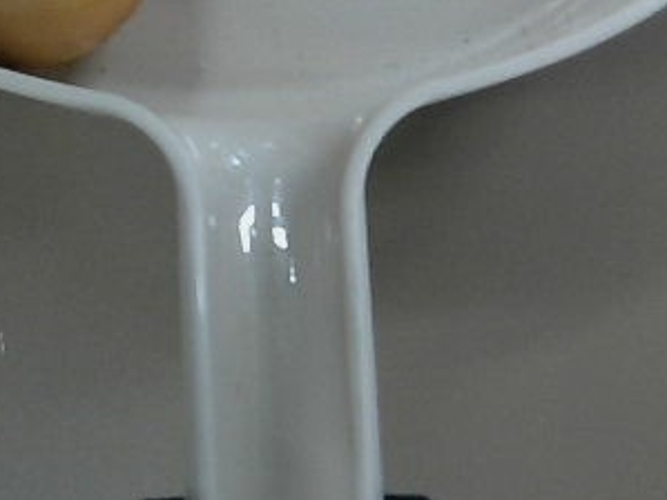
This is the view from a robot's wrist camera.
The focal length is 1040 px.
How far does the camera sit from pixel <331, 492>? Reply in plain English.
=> From where the picture was taken, pixel <331, 492> is about 5.9 inches away.
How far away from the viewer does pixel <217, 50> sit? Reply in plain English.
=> Measured from the camera, pixel <217, 50> is 8.4 inches away.
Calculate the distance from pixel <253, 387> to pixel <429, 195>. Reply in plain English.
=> The straight-line distance between pixel <253, 387> and pixel <429, 195> is 3.8 inches.
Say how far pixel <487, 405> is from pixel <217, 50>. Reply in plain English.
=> Between pixel <487, 405> and pixel <217, 50>, the distance is 3.9 inches.
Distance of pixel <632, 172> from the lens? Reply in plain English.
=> The z-distance from the camera to pixel <632, 172> is 9.6 inches.
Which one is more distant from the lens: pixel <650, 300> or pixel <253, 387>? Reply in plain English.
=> Comparing how far pixel <650, 300> and pixel <253, 387> are from the camera, the farther is pixel <650, 300>.
